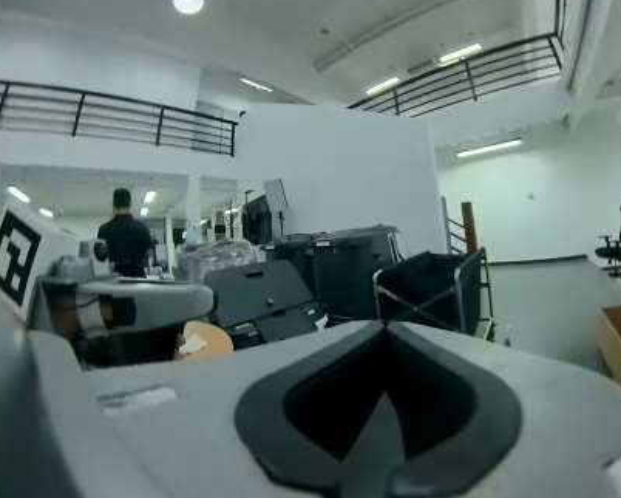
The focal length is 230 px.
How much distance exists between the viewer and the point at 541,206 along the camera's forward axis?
2.662m

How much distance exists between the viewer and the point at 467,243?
2.819 metres

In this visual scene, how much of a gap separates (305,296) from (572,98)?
12.730 feet

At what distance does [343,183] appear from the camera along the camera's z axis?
7.920 feet

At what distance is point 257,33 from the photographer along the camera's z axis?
4411 mm

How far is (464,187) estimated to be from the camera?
12.259ft

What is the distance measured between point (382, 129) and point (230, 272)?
6.026 ft

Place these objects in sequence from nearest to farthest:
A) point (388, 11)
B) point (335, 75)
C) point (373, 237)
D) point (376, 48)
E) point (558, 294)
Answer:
point (373, 237) < point (558, 294) < point (388, 11) < point (376, 48) < point (335, 75)

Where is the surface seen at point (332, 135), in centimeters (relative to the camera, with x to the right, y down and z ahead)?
(20.6, -129.3, 249.1)

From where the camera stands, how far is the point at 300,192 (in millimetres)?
2957

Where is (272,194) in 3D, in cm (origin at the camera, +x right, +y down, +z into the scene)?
(-47.4, -65.1, 287.2)

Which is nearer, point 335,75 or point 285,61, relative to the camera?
point 285,61

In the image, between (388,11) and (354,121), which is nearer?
(354,121)

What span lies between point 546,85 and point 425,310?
349.1 centimetres

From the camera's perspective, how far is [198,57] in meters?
3.962

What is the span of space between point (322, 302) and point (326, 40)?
6.273 m

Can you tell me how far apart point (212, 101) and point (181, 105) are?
126.7 centimetres

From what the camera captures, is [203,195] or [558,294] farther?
[203,195]

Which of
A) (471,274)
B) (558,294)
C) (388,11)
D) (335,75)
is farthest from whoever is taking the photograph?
(335,75)

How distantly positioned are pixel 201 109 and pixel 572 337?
7322 millimetres

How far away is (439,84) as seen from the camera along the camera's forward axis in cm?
291.6

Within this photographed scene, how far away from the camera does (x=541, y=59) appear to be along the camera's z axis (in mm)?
1494

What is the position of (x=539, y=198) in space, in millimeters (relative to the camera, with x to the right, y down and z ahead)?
(3864, -733, 2665)
